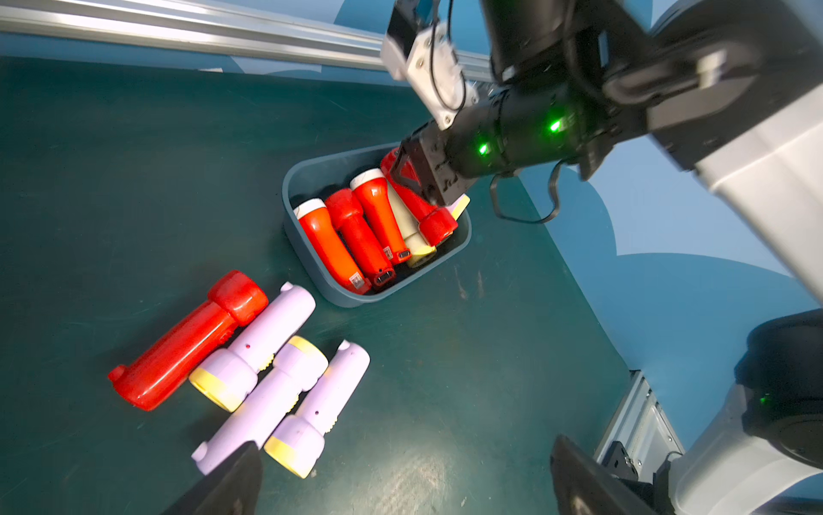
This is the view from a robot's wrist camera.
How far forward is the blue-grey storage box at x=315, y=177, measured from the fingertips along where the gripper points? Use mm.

Approx. 299 millimetres.

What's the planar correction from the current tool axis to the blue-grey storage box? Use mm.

Left by 111 millimetres, up by 23 millimetres.

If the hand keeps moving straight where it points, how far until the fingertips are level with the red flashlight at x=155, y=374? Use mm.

Approx. 103 millimetres.

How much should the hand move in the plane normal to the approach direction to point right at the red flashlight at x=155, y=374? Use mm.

Left by 196 millimetres, down by 81 millimetres.

